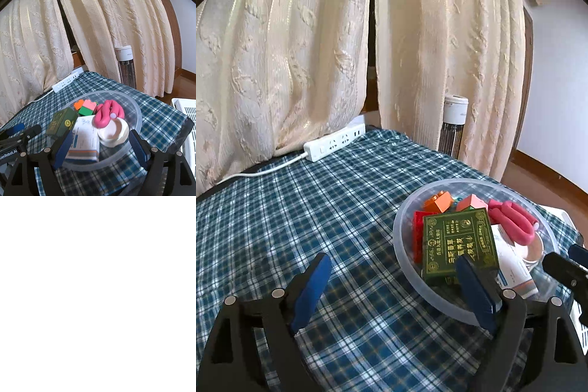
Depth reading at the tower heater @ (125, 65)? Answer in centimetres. 60.6
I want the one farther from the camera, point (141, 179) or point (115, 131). point (115, 131)
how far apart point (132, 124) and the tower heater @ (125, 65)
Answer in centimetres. 52.1
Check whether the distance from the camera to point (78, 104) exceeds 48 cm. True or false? False
